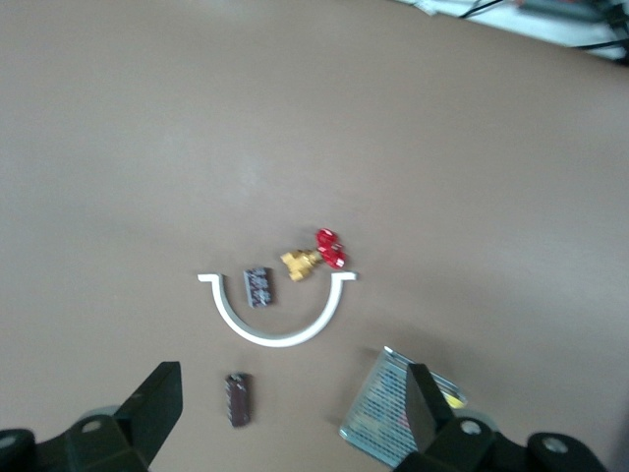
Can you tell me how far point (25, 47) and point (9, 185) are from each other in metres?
0.194

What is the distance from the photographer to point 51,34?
527 millimetres

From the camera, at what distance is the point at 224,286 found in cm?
50.7

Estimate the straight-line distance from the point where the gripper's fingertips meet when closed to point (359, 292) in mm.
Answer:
330

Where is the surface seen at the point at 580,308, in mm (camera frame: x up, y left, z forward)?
(-83, -320, 459)

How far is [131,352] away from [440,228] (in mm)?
448

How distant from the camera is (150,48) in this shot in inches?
20.16

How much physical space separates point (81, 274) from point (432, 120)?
51.8cm

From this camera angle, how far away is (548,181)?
46.0 centimetres

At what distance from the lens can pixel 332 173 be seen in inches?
19.25

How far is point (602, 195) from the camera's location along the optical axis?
1.488ft

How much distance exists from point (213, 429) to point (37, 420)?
10.28 inches

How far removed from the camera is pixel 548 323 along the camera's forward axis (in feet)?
1.521

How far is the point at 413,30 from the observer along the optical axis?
47.4 centimetres

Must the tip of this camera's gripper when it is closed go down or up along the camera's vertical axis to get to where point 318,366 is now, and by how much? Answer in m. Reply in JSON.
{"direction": "down", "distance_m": 0.102}

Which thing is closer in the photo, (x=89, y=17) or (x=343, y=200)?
(x=343, y=200)

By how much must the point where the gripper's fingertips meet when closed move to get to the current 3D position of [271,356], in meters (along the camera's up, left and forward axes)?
(-0.091, 0.050, 0.338)

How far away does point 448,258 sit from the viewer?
475 millimetres

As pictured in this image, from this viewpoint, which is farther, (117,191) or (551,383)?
(117,191)

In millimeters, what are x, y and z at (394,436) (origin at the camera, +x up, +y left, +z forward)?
(-236, -93, 456)

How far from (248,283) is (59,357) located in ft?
1.010

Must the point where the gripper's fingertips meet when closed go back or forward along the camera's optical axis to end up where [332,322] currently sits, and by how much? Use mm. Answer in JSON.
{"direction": "forward", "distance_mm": 328}

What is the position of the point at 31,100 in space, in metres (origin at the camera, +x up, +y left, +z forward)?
(0.196, 0.402, 0.532)

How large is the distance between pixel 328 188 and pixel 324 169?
0.080 ft

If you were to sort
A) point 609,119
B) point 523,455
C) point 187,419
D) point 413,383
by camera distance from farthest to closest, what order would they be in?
point 187,419 > point 609,119 > point 413,383 > point 523,455

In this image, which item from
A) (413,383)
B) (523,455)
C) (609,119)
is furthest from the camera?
(609,119)
